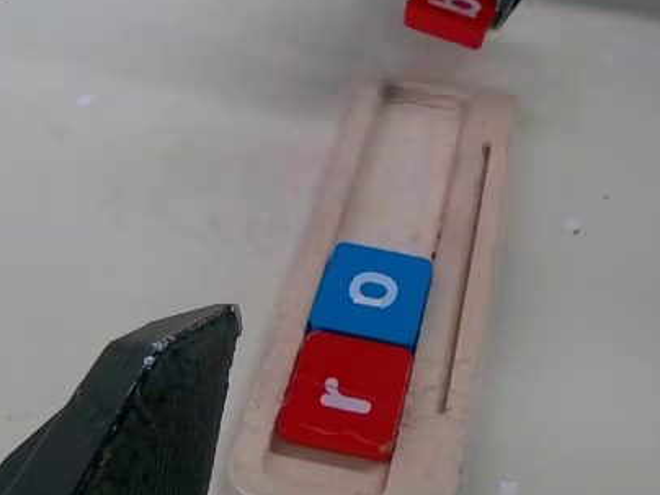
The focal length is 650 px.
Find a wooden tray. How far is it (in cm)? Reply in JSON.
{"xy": [415, 170], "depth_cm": 21.9}
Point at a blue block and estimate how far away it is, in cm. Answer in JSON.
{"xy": [373, 293], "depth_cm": 18.7}
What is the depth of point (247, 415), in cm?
16.9
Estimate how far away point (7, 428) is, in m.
0.165
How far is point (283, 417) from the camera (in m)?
0.166
